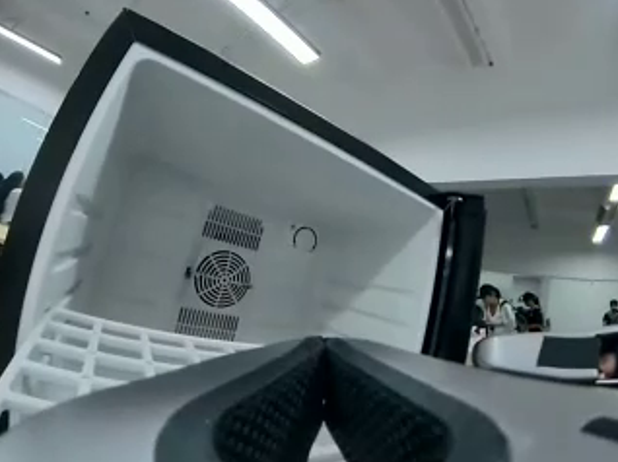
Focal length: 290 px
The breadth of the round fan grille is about 7.9 cm.
